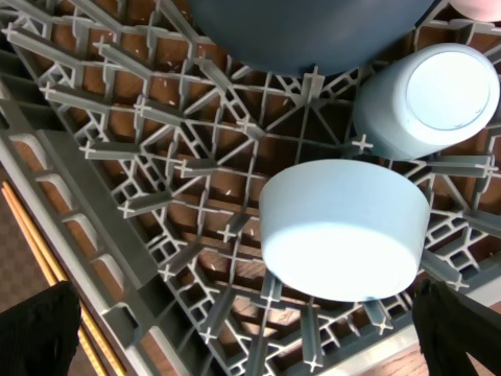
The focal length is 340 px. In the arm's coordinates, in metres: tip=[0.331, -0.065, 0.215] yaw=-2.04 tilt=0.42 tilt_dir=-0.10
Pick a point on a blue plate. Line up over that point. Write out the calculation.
Blue plate: at (310, 25)
Going straight down, the gripper lands at: (270, 234)
Gap right in the picture ≈ 0.022 m
Gap up in the picture ≈ 0.127 m
Picture right, in the arm's axes = (cos(yaw), sin(yaw)) = (cos(-2.04), sin(-2.04)) = (-0.452, -0.892)
Picture up, in the arm's axes = (-sin(yaw), cos(yaw)) = (0.892, -0.452)
Move = gap right * picture right + gap up * picture up = 0.022 * (-0.452, -0.892) + 0.127 * (0.892, -0.452) = (0.103, -0.077) m
New position = tip + move = (0.331, -0.065) + (0.103, -0.077) = (0.434, -0.142) m
Length of the move = sqrt(0.103^2 + (-0.077)^2) = 0.129 m
Lined up to begin with (within 0.02 m)? 0.129 >= 0.02, so no
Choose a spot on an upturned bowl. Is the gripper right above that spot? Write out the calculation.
Upturned bowl: at (344, 226)
Going straight down, the gripper lands at: (270, 234)
Gap right in the picture ≈ 0.042 m
Gap up in the picture ≈ 0.010 m
Picture right, in the arm's axes = (cos(yaw), sin(yaw)) = (cos(-2.04), sin(-2.04)) = (-0.452, -0.892)
Picture up, in the arm's axes = (-sin(yaw), cos(yaw)) = (0.892, -0.452)
Move = gap right * picture right + gap up * picture up = 0.042 * (-0.452, -0.892) + 0.010 * (0.892, -0.452) = (-0.010, -0.042) m
New position = tip + move = (0.331, -0.065) + (-0.010, -0.042) = (0.321, -0.107) m
Length of the move = sqrt((-0.010)^2 + (-0.042)^2) = 0.043 m
Lined up (within 0.02 m)? 0.043 >= 0.02, so no
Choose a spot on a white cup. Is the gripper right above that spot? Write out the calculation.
White cup: at (431, 99)
Going straight down, the gripper lands at: (270, 234)
Gap right in the picture ≈ 0.090 m
Gap up in the picture ≈ 0.081 m
Picture right, in the arm's axes = (cos(yaw), sin(yaw)) = (cos(-2.04), sin(-2.04)) = (-0.452, -0.892)
Picture up, in the arm's axes = (-sin(yaw), cos(yaw)) = (0.892, -0.452)
Move = gap right * picture right + gap up * picture up = 0.090 * (-0.452, -0.892) + 0.081 * (0.892, -0.452) = (0.032, -0.117) m
New position = tip + move = (0.331, -0.065) + (0.032, -0.117) = (0.363, -0.182) m
Length of the move = sqrt(0.032^2 + (-0.117)^2) = 0.121 m
Lined up (within 0.02 m)? 0.121 >= 0.02, so no
